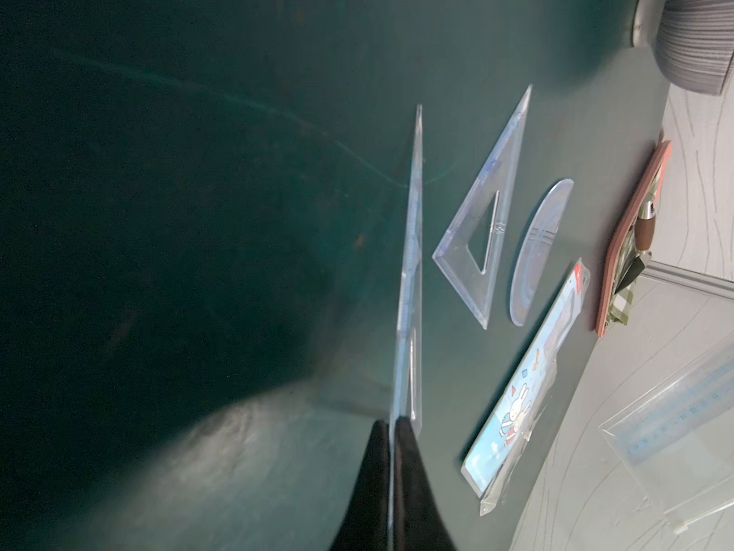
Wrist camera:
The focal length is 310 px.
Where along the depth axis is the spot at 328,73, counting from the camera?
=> 2.7in
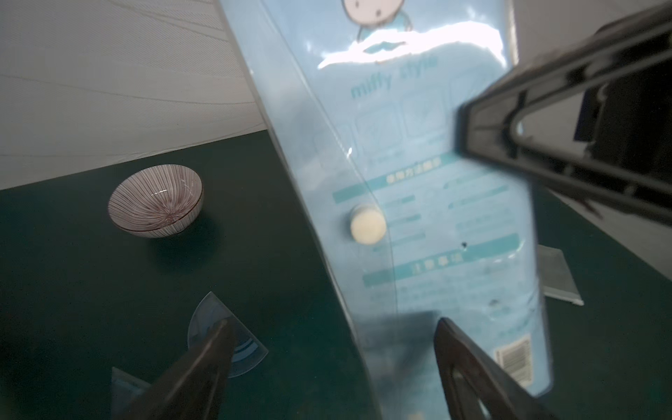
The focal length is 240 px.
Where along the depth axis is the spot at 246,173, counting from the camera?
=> 17.4in
